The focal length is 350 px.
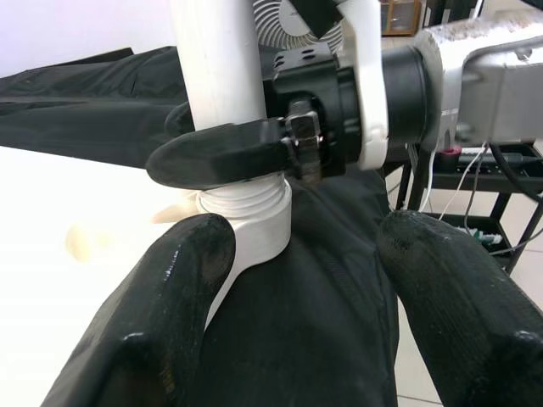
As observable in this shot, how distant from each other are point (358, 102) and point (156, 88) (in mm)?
369

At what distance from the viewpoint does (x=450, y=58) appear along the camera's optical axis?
0.450ft

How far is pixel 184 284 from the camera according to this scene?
0.067m

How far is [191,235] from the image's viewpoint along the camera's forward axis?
80mm

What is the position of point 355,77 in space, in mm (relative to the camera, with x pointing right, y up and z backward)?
(32, 51, -142)

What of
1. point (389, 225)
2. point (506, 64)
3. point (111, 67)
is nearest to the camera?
point (389, 225)

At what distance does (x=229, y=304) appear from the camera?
0.589 feet

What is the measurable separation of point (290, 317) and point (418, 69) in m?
0.128

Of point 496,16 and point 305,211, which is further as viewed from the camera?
point 305,211

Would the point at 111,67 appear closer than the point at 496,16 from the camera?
No

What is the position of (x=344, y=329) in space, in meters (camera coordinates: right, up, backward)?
(0.032, -0.061, -0.166)

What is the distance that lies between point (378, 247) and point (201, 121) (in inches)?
3.88

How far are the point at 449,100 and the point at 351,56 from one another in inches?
1.75

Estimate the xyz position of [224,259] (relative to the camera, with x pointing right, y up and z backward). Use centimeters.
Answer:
(-1.4, -1.6, -9.7)

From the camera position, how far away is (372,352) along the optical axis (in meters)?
0.157

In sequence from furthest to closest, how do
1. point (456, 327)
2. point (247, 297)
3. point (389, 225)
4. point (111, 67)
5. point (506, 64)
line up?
point (111, 67)
point (247, 297)
point (506, 64)
point (389, 225)
point (456, 327)

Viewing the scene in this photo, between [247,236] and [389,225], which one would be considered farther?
[247,236]

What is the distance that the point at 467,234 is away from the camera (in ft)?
0.248

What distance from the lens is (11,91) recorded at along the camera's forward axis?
504 millimetres

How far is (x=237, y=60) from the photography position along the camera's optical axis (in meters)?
0.143

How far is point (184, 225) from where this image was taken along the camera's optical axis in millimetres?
86

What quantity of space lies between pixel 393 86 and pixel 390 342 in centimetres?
11.6

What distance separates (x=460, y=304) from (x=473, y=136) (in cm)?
11.8
